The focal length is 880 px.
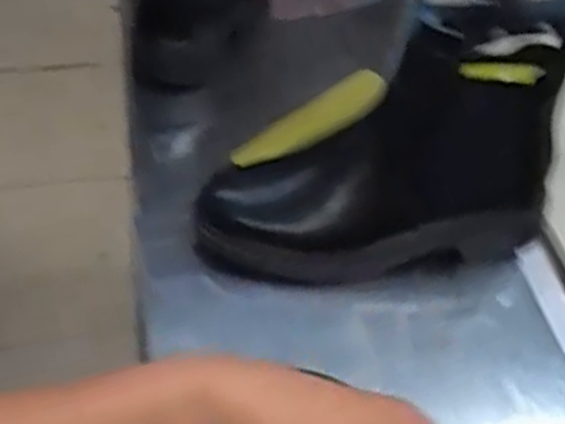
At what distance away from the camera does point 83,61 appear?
82.79 inches

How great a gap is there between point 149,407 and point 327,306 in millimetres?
277

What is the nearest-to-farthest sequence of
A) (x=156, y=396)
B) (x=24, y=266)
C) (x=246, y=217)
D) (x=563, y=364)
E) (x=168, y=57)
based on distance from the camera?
(x=156, y=396), (x=563, y=364), (x=246, y=217), (x=168, y=57), (x=24, y=266)

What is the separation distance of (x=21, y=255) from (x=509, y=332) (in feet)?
3.962

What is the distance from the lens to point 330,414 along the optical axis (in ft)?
1.306

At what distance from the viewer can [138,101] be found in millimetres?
830

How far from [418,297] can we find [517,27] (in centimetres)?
45.0

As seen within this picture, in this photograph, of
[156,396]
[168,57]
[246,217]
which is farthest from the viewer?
[168,57]

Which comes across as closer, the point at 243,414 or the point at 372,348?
the point at 243,414

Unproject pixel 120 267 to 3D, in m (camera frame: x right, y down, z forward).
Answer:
(-0.292, 0.101, 1.662)

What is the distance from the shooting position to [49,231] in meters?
1.675

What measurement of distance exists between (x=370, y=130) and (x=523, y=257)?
0.497 feet

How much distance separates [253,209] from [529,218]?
0.206m

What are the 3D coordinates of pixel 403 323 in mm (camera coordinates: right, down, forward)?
(88, 81, 638)

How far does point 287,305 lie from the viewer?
656mm

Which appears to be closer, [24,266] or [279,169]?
[279,169]

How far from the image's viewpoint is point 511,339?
61.0 cm

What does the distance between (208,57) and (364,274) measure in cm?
28.6

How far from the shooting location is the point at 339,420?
39.7cm

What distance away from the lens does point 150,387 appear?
0.395m

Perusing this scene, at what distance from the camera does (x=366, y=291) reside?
2.134 ft

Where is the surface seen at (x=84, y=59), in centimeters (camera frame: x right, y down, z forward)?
(-45.9, -35.9, 211.8)
